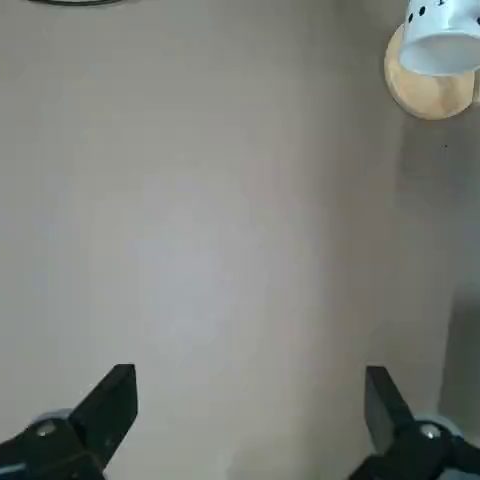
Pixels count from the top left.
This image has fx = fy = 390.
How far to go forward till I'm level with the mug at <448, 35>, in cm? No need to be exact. The approach-axis offset between the TCP and the mug at <448, 35> is 25 centimetres.
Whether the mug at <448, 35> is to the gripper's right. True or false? true
